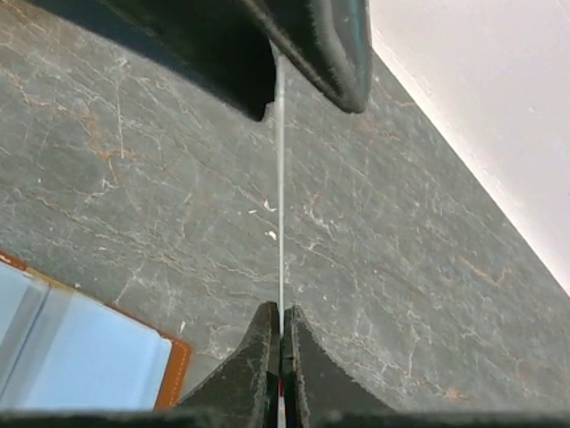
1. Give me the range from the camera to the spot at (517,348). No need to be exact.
I'd estimate 58 cm.
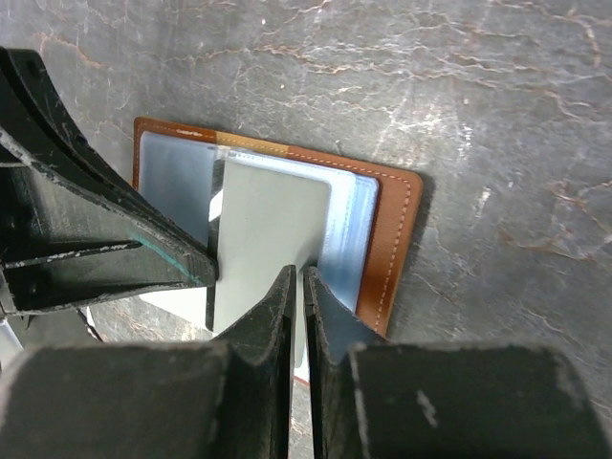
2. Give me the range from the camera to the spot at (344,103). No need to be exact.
I'd estimate 14 cm.
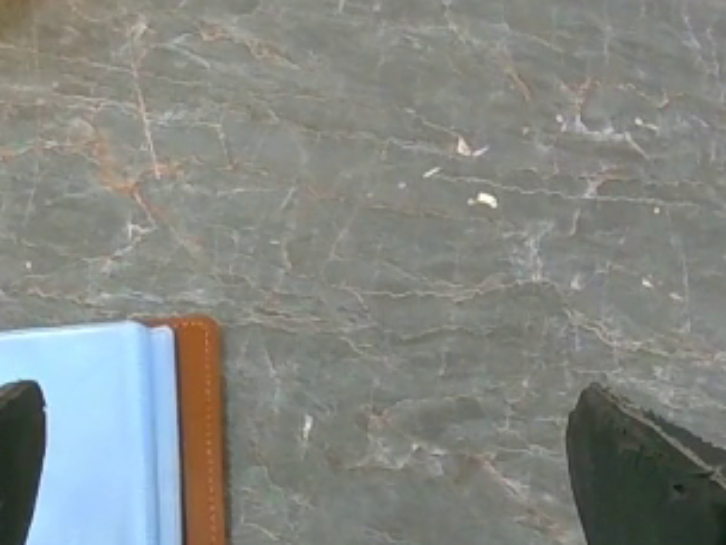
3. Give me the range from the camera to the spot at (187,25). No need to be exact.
I'd estimate 39 cm.
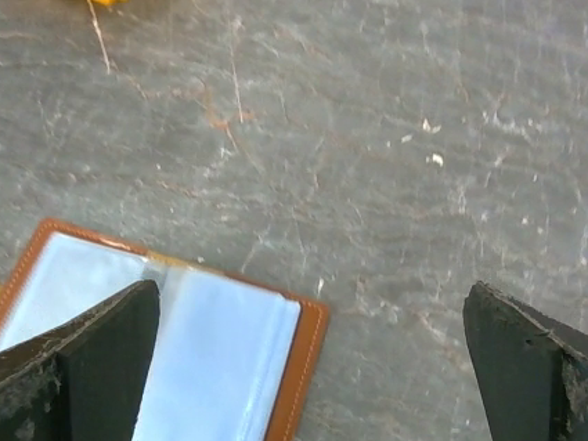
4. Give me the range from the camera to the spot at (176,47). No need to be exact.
I'd estimate 35 cm.
